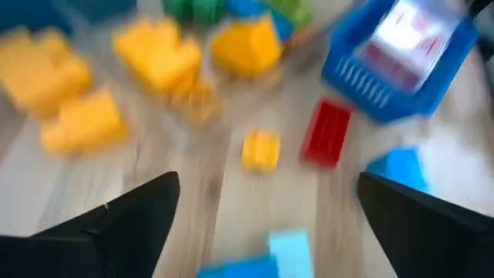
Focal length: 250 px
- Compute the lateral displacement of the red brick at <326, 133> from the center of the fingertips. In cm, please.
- Maybe 6.4 cm right.
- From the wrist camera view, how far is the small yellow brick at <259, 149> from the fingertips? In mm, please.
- About 111 mm from the small yellow brick at <259, 149>.
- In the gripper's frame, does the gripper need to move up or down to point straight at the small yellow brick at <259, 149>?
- To aim directly at the small yellow brick at <259, 149>, the end effector must shift, in its own frame, down.
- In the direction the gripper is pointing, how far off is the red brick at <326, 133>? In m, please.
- 0.131 m forward.
